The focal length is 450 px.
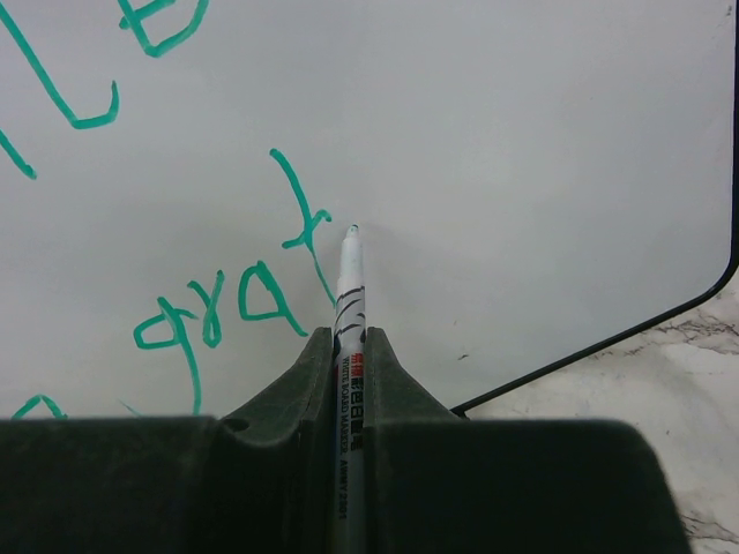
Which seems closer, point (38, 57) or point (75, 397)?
point (38, 57)

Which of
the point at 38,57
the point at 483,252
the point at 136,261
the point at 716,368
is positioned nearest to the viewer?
the point at 38,57

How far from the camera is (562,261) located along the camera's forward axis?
22.0cm

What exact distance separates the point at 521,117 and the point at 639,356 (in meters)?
0.177

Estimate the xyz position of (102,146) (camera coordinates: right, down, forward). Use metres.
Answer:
(-0.095, -0.047, 0.157)

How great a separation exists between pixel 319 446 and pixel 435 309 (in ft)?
0.458

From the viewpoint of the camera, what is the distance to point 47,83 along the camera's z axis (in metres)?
0.145

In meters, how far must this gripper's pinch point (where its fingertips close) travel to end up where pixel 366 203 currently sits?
0.063

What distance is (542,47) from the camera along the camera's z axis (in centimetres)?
16.8

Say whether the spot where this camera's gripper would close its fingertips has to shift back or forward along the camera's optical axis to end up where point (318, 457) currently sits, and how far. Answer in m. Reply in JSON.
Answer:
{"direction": "back", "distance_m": 0.062}

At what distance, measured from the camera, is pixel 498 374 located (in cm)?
25.2

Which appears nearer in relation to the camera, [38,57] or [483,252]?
[38,57]

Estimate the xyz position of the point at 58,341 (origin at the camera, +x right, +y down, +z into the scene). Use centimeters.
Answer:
(-13.6, 2.7, 19.4)

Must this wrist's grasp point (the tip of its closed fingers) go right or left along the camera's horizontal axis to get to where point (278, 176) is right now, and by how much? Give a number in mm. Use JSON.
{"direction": "left", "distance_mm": 30}

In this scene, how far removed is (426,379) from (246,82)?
6.56 inches

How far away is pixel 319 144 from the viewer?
17.1 centimetres

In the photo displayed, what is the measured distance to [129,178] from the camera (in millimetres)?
164

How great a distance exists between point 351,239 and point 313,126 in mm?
44

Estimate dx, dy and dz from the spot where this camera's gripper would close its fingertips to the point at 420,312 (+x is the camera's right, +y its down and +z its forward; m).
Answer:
(0.029, -0.004, 0.071)

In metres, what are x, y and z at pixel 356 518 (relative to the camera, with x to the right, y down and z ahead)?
(-0.003, 0.046, 0.087)

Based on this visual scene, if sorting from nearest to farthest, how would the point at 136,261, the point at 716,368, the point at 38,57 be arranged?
the point at 38,57
the point at 136,261
the point at 716,368

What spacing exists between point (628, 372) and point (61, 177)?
0.303 m

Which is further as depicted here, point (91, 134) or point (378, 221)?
point (378, 221)

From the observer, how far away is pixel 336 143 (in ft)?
0.565

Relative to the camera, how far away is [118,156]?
0.160 meters

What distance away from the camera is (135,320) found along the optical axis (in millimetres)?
195
